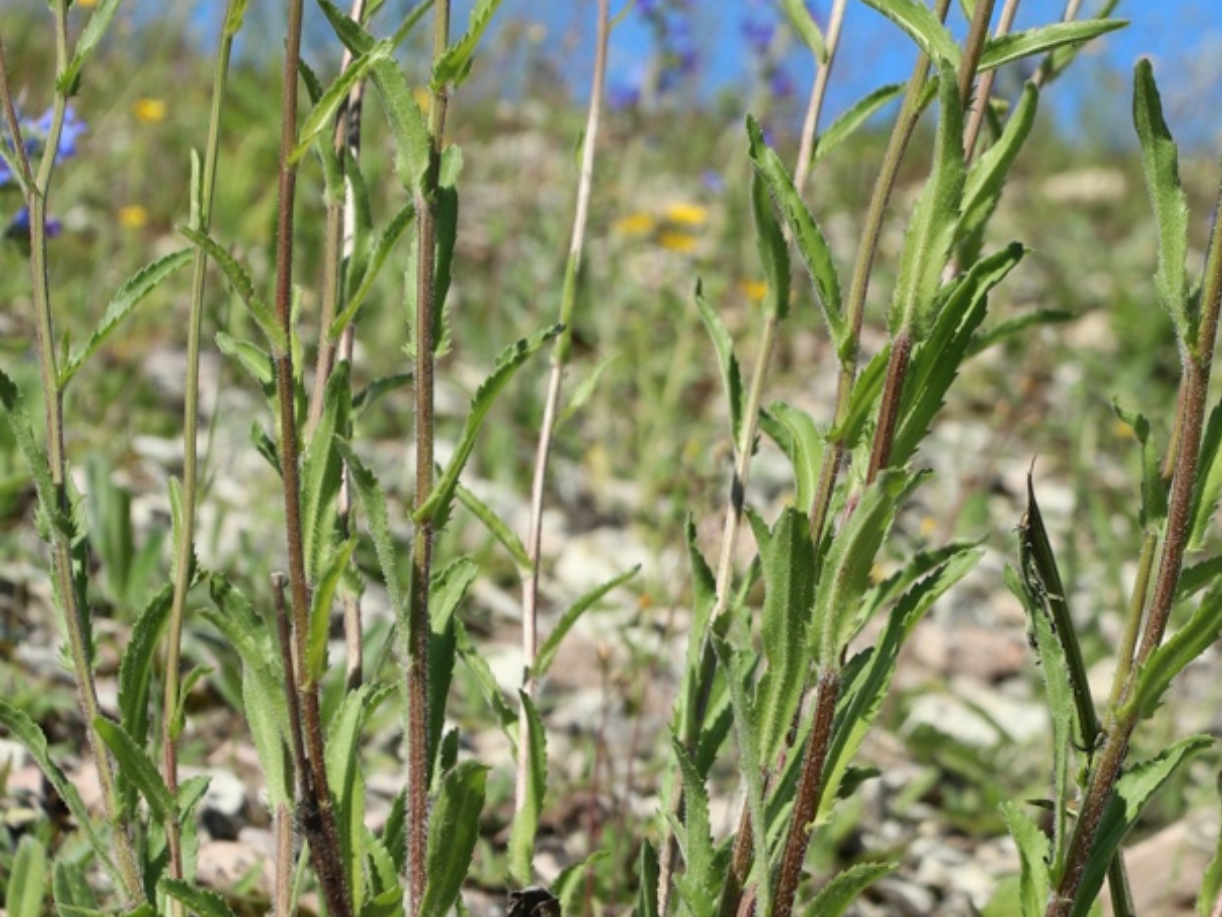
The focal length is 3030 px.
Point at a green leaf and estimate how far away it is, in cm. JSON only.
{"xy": [1166, 203], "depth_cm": 48.0}
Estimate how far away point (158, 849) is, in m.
0.555
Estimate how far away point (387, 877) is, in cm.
52.7
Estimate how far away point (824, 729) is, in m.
0.488
